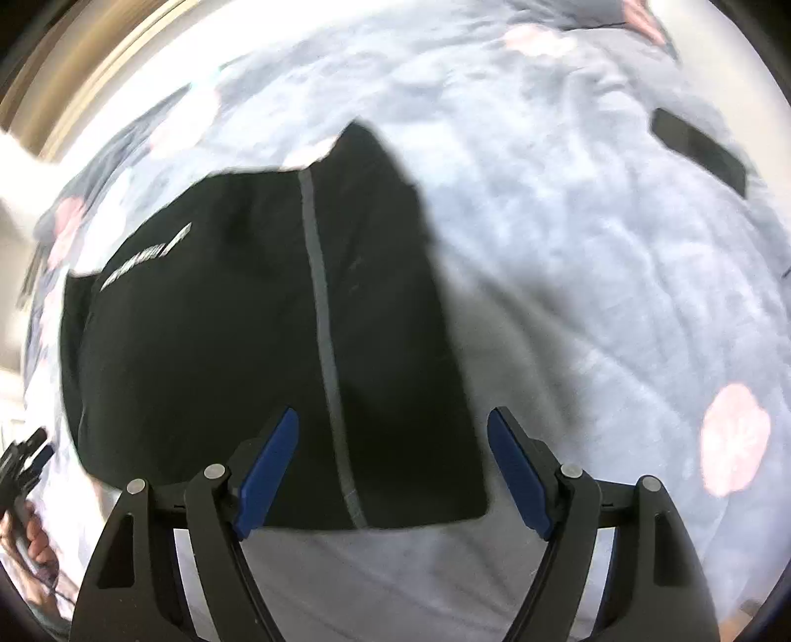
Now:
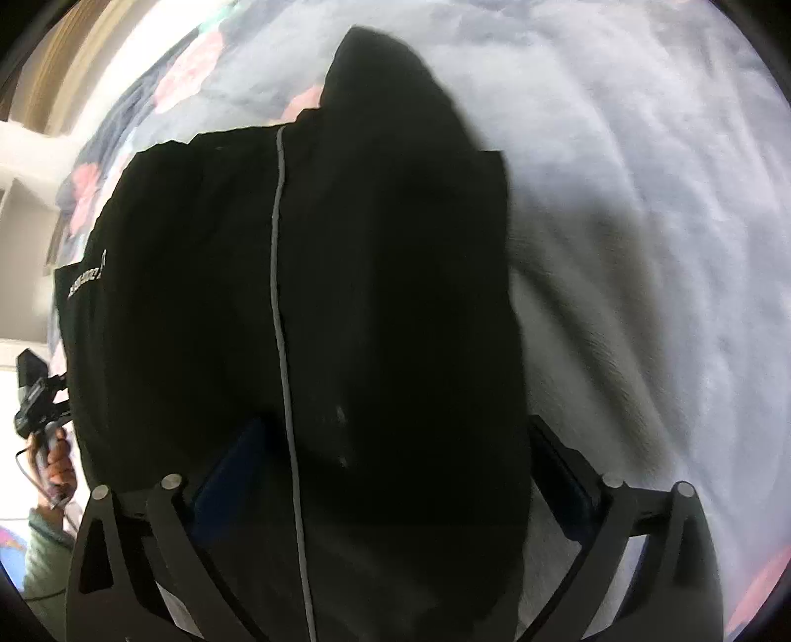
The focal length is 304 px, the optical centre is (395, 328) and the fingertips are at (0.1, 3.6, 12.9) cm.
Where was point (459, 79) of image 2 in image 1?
[398, 146]
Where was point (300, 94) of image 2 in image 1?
[296, 154]
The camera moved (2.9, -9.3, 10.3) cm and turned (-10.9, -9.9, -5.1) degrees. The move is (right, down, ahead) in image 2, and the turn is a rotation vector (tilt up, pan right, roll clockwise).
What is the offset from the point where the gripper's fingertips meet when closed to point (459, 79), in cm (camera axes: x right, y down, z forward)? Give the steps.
Same point in image 1: (398, 146)
Lens distortion: too large to triangulate
Depth by eye ≈ 13.5 cm
Right of the camera ≈ 3.9 cm
Down from the camera ≈ -15.1 cm
From the fingertips = (right, down, depth) - fingertips = (3.9, -15.1, 13.5) - (0.1, 3.6, 12.9) = (3.8, -18.7, 0.6) cm
Between the fingers? no
